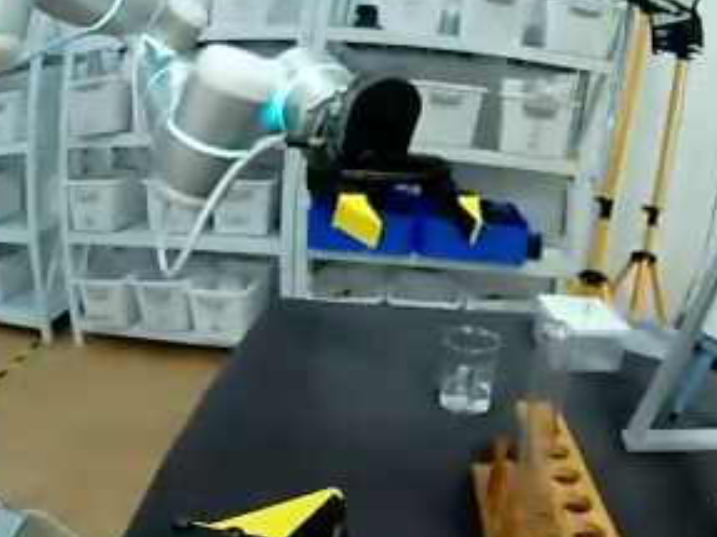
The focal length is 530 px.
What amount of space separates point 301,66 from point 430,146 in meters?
1.436

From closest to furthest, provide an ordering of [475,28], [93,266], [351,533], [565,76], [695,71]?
[351,533] → [565,76] → [475,28] → [695,71] → [93,266]

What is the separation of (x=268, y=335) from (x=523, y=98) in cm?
144.2

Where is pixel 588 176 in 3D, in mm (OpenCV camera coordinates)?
(868, -373, 1881)

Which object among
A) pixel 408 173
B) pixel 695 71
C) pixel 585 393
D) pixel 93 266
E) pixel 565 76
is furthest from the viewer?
pixel 93 266

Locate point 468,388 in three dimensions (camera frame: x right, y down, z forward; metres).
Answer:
(0.116, 0.129, 0.551)

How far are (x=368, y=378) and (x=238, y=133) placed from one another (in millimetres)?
328

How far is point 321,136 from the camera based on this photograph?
504mm

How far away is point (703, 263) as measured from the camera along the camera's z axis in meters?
2.356

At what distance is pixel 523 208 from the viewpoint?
243.8 cm

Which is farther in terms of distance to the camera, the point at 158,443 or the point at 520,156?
the point at 520,156

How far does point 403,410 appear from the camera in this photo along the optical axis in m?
0.574

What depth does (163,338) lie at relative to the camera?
2288mm

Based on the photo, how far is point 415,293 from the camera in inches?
91.04

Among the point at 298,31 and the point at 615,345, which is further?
the point at 298,31

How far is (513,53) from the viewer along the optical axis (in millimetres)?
1781

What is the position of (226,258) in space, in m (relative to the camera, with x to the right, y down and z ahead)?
(-0.629, -0.054, 2.429)

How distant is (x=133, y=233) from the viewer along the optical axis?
2.199 m

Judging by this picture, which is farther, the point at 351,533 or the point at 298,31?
the point at 298,31

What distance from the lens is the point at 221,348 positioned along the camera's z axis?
7.854 feet

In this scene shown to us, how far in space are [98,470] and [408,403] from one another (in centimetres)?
146.6

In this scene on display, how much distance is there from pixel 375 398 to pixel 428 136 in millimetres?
1503

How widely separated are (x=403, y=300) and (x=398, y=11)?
1.212 metres
